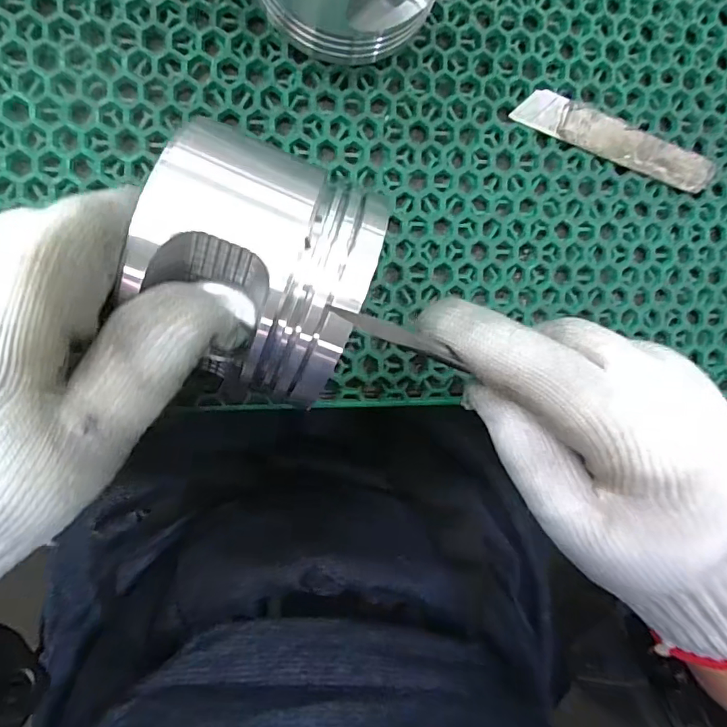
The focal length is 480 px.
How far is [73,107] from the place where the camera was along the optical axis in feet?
0.613

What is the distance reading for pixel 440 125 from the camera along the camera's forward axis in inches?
8.55

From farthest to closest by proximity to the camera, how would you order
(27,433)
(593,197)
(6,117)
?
(593,197)
(6,117)
(27,433)

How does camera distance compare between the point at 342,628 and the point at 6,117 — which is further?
the point at 342,628

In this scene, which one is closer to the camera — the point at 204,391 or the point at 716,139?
the point at 204,391

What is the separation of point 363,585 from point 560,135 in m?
0.260

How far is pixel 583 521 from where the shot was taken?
0.508ft

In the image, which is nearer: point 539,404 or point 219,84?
point 539,404

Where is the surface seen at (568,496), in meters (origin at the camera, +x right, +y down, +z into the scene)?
(0.064, 0.041, 0.155)

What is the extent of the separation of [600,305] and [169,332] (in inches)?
7.92

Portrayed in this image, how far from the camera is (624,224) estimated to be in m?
0.235

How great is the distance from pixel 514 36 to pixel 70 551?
420 mm

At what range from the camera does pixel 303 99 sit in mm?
205

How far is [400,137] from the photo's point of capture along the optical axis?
0.214m

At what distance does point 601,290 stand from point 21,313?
0.764 feet

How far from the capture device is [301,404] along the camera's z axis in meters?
0.215

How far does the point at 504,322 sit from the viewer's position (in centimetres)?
14.8

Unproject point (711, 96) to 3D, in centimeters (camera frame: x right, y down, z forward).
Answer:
(16.9, -13.1, 23.9)

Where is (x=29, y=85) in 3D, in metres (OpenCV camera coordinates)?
(-0.133, -0.111, 0.182)

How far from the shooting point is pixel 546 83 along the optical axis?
0.729ft

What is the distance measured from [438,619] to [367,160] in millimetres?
245

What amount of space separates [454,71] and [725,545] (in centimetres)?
20.8

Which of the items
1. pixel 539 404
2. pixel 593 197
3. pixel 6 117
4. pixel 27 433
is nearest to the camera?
pixel 27 433
